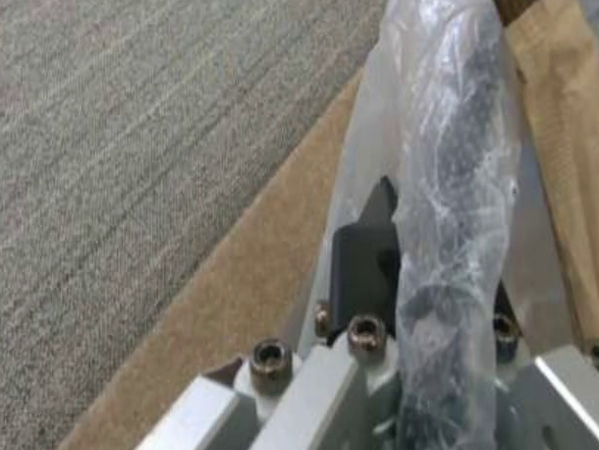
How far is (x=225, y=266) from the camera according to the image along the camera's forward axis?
18.45 inches

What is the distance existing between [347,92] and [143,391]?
34.7 centimetres

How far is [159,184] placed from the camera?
52.4 cm

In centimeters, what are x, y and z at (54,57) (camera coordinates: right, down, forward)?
(-30.4, -15.8, 63.3)

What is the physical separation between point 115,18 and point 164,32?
0.074 meters

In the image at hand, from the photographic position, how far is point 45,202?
0.514 meters

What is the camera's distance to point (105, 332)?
43.9 centimetres

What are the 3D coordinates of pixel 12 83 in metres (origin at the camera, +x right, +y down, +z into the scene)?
(-0.338, -0.127, 0.606)

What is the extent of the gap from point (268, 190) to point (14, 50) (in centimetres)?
37.1

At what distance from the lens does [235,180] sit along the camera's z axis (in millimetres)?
525

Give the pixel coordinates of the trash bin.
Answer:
(457, 159)

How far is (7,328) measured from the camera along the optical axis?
1.456 feet

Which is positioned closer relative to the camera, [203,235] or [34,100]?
[203,235]

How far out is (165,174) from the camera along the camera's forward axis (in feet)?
1.746

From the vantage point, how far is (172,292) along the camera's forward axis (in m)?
0.457

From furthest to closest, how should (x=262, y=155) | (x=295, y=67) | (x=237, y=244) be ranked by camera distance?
(x=295, y=67) → (x=262, y=155) → (x=237, y=244)

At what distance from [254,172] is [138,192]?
0.120 m

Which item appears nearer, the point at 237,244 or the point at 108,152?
the point at 237,244
